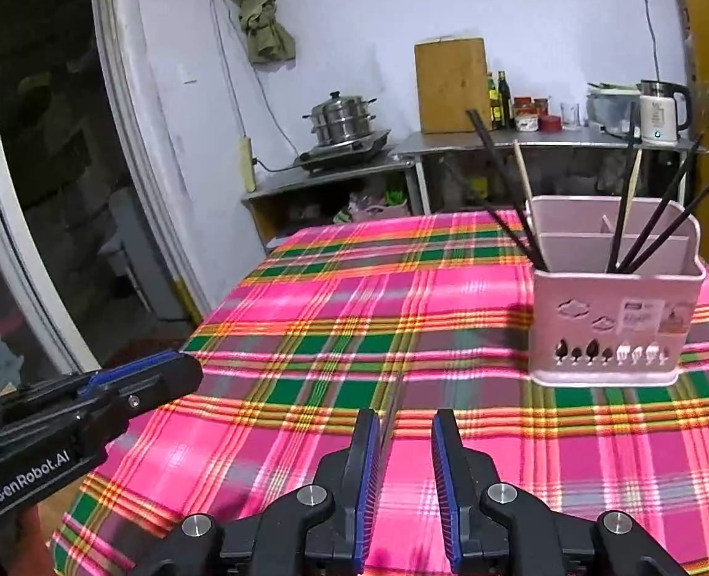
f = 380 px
As far as I can tell, the point at (389, 383) is 35.3 cm from the camera.
As far as I can tell, the point at (238, 255) is 158.1 cm from the camera.
As far as I can tell, the point at (127, 288) is 277.8 cm from the camera.
As far as I can tell, the point at (435, 391) is 32.8 cm from the camera.
As far as I can tell, the point at (689, 536) is 13.1 cm from the camera.
As far as I can tell, the point at (106, 404) is 11.6 cm from the camera.
In the real scene, the point at (689, 536) and the point at (127, 288) are separated by 340.7 cm, point to point.
The depth at the point at (548, 263) is 28.7 cm.
